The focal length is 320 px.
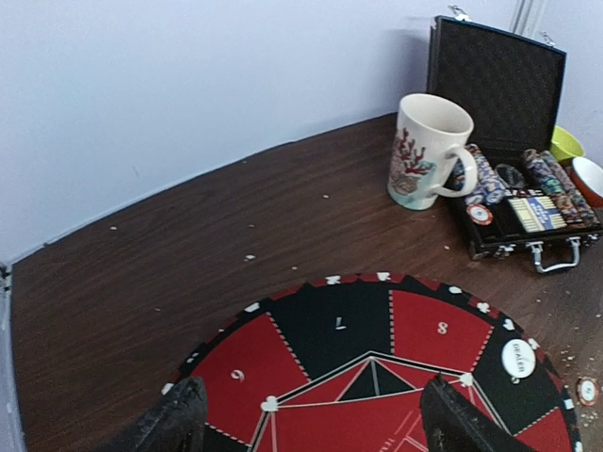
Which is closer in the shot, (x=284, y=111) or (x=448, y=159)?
(x=448, y=159)

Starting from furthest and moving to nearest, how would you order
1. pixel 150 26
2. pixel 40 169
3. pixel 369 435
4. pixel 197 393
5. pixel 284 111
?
pixel 284 111
pixel 40 169
pixel 150 26
pixel 369 435
pixel 197 393

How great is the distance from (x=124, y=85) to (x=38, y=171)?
0.17m

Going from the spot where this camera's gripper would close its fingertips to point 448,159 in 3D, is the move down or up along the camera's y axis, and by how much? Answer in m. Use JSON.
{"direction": "up", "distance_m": 0.142}

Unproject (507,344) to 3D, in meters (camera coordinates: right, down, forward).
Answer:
(0.227, 0.126, 0.304)

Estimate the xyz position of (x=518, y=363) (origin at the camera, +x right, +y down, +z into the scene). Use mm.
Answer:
(237, 146, 289)

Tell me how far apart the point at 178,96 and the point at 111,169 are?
0.14 meters

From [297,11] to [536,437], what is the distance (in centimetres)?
60.2

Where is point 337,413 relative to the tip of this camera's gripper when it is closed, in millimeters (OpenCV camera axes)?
(24, 116, 174)

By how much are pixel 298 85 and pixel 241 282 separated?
12.13 inches

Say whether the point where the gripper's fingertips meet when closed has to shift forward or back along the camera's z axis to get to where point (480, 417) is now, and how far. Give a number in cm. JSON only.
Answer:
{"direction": "back", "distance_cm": 2.9}

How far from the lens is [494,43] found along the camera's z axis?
0.39m

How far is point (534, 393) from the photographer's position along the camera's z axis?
26.7 cm

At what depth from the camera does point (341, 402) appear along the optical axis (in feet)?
0.90

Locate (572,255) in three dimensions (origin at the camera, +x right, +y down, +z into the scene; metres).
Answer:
(0.410, 0.032, 0.381)

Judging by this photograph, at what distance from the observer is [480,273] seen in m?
0.37

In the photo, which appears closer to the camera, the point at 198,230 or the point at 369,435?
the point at 369,435

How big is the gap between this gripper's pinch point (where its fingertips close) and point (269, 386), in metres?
0.21

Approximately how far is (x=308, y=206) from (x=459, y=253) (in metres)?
0.21

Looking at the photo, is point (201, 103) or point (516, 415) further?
point (201, 103)

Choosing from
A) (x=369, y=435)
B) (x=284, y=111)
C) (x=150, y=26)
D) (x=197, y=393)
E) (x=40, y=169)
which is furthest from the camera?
(x=284, y=111)

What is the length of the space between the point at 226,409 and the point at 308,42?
47.6cm

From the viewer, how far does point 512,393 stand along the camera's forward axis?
10.66 inches

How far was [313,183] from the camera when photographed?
1.492 ft

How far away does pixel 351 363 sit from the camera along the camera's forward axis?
29.9cm

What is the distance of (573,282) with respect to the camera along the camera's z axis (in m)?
0.36

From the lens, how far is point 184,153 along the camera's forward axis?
0.44 metres
